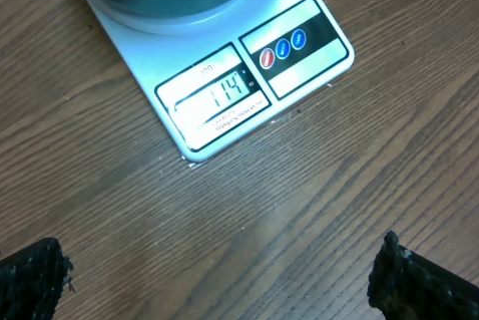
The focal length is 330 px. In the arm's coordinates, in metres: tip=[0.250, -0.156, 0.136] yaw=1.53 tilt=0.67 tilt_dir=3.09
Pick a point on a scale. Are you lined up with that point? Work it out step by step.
Scale: pixel (226, 62)
Going straight down, the gripper lands at: (221, 231)
Gap right in the picture ≈ 0.003 m
Gap up in the picture ≈ 0.119 m
Picture right, in the arm's axes = (cos(yaw), sin(yaw)) = (cos(1.53), sin(1.53)) = (0.041, 0.999)
Picture up, in the arm's axes = (-sin(yaw), cos(yaw)) = (-0.999, 0.041)
Move = gap right × picture right + gap up × picture up = 0.003 × (0.041, 0.999) + 0.119 × (-0.999, 0.041) = (-0.119, 0.008) m
New position = tip + move = (0.250, -0.156) + (-0.119, 0.008) = (0.131, -0.148) m
Length of the move = √((-0.119)² + 0.008²) = 0.119 m
Lined up (within 0.02 m)? 0.119 ≥ 0.02, so no
